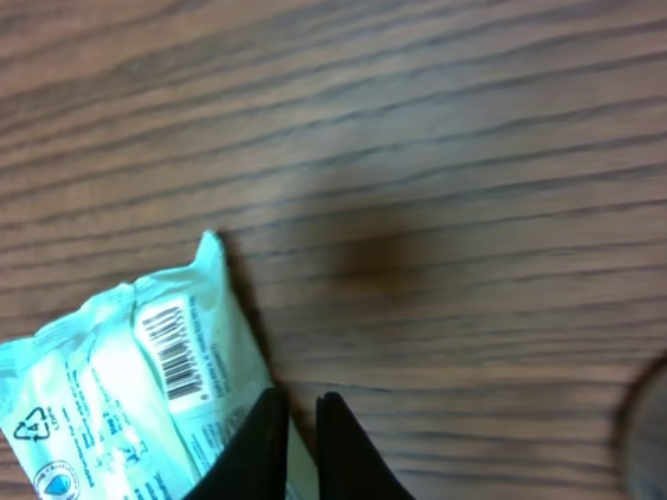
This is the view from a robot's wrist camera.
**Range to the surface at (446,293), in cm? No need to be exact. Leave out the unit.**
14

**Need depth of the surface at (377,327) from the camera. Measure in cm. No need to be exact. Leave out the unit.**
14

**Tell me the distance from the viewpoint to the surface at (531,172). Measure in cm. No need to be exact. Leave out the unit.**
13

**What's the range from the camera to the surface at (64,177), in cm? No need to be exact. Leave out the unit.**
14

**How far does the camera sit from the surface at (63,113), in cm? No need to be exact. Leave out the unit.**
14

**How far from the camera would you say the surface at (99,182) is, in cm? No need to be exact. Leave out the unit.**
14

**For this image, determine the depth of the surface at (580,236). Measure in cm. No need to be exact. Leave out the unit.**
13

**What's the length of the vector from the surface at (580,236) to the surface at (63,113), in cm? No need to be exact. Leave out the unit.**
16

